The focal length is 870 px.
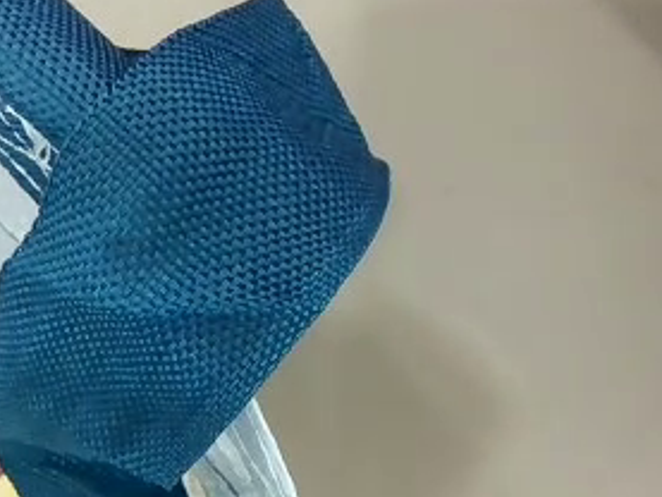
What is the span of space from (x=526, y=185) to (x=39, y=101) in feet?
0.901

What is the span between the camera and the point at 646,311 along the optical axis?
1.148 feet

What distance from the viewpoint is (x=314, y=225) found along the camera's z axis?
0.385 feet

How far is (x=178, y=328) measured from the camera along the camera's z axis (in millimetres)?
116

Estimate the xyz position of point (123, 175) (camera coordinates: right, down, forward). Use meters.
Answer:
(-0.027, -0.010, 0.110)

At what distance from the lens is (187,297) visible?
0.376 ft

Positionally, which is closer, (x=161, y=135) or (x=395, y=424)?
(x=161, y=135)

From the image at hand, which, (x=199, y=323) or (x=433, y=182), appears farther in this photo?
(x=433, y=182)

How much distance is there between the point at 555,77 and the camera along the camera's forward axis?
362mm

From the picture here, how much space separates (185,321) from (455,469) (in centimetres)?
25.3

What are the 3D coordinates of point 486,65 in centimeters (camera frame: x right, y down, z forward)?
(6.7, -7.8, 36.4)

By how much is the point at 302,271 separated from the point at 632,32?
0.978 ft

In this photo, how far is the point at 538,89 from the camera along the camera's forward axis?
36.1cm

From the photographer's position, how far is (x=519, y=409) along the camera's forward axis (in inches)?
13.67

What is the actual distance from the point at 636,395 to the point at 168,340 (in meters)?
0.279

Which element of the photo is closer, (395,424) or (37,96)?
(37,96)

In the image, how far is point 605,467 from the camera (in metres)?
0.343

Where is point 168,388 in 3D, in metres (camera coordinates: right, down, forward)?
(-0.023, 0.020, 0.120)

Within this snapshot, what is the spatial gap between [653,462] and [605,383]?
40 mm

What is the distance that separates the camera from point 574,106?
36.0cm

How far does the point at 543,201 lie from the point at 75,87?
0.899 feet
